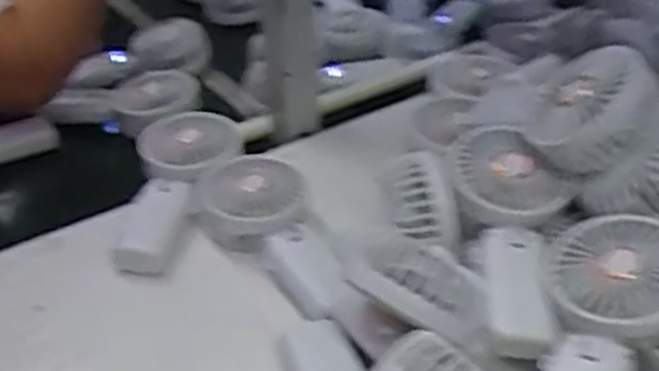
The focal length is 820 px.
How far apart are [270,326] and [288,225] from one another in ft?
0.332

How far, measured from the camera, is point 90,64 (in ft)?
3.148

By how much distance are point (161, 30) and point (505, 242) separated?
1.831 ft

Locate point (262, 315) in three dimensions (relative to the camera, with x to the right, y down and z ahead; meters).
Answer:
(-0.048, 0.094, 0.586)

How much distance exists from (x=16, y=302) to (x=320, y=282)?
23.6 centimetres

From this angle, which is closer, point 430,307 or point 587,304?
point 430,307

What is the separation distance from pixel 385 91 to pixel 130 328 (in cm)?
42.9

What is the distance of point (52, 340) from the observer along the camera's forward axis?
59.9 cm

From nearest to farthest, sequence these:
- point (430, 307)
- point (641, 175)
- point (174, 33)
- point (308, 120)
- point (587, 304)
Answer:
point (430, 307) < point (587, 304) < point (641, 175) < point (308, 120) < point (174, 33)

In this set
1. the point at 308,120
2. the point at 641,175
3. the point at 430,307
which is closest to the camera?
the point at 430,307

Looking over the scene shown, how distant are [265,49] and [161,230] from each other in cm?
38.6

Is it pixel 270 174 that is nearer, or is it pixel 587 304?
pixel 587 304

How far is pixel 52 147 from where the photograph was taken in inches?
34.15

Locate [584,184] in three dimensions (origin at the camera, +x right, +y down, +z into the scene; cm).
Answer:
(18.2, 0.0, 60.1)

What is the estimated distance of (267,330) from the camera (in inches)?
22.59

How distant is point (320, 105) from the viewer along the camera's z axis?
89.7 cm

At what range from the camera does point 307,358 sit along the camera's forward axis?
21.51 inches

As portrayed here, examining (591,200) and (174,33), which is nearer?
(591,200)

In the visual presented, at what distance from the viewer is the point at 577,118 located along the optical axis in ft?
1.885

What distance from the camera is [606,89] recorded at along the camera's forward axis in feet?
1.851

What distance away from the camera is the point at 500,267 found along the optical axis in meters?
0.569

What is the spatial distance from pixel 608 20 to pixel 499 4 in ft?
0.915

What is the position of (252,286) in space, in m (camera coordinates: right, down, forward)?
(-0.058, 0.076, 0.618)
